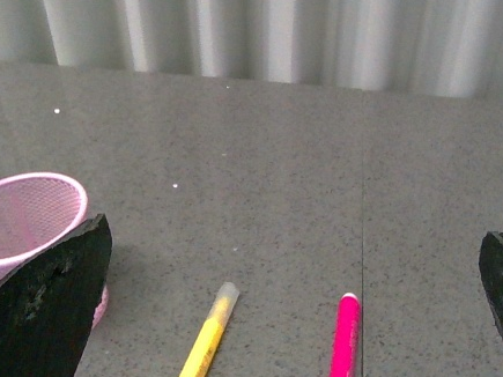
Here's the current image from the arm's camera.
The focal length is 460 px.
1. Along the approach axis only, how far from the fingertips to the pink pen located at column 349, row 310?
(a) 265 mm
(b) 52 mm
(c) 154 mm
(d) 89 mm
(c)
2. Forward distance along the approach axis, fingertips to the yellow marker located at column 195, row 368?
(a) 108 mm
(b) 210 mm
(a)
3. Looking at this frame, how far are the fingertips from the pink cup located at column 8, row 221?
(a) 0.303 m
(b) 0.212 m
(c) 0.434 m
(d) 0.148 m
(a)
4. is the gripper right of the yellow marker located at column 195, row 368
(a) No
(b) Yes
(b)
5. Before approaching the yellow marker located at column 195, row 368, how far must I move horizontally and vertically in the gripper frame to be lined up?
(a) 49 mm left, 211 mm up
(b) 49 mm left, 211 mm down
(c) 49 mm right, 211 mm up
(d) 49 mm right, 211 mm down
(b)
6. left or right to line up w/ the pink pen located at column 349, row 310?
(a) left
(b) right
(b)
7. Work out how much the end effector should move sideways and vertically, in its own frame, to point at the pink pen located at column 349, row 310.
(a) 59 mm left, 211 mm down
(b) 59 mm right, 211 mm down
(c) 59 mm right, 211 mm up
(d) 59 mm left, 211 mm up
(b)
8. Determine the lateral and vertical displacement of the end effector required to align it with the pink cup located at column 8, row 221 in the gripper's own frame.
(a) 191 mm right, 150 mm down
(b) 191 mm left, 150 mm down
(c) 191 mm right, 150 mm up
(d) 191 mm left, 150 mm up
(b)
